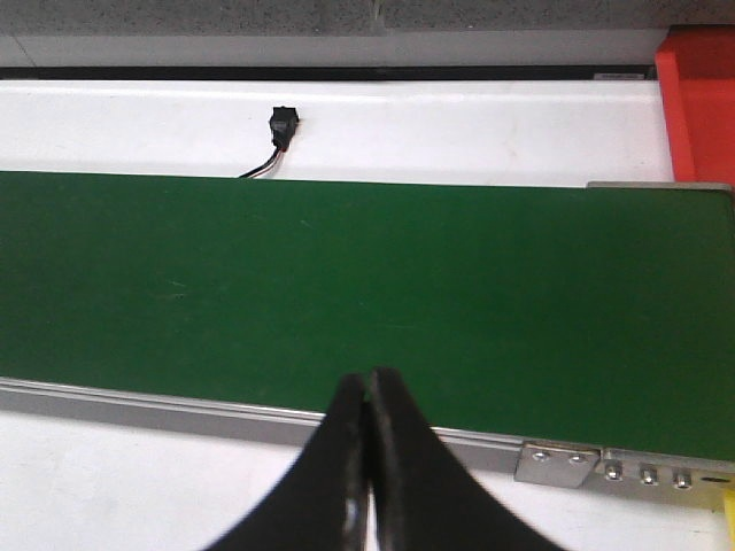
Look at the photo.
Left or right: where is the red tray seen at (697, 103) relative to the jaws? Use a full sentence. Relative to my fingers, the red tray seen at (697, 103) is on my right.
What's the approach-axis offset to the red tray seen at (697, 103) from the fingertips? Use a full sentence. The approach-axis offset between the TCP and the red tray seen at (697, 103) is 35.6 cm.
